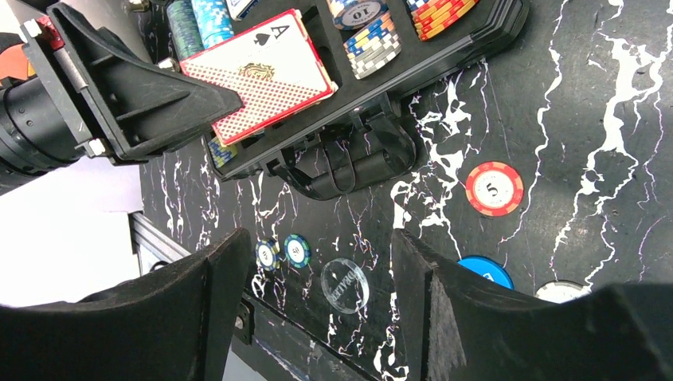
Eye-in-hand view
<question>What's the distance from my viewpoint to point (153,224), in cm?</question>
<answer>67.9 centimeters.</answer>
<question>Estimate the distance from the camera to point (476,132). Answer in cm.</question>
<answer>25.1 centimeters.</answer>
<question>Where along the depth axis is point (550,120), counting from the camera, in cm?</question>
<answer>22.0 centimeters.</answer>
<question>I want the one farther from the camera, point (388,224) or point (534,122).</question>
<answer>Point (388,224).</answer>
